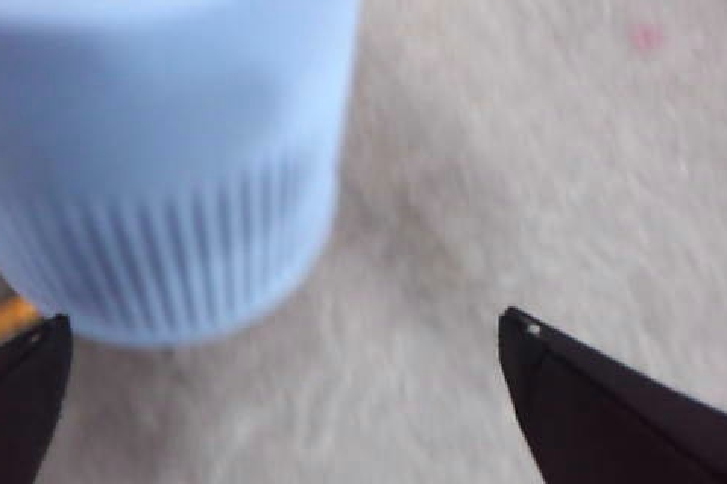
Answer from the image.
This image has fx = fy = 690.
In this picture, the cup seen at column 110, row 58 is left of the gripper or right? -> The answer is left.
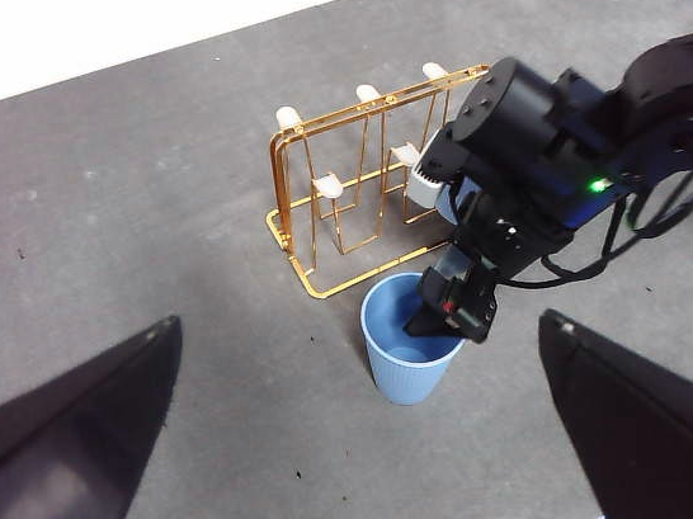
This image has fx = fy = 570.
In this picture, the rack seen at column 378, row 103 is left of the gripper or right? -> The answer is right.
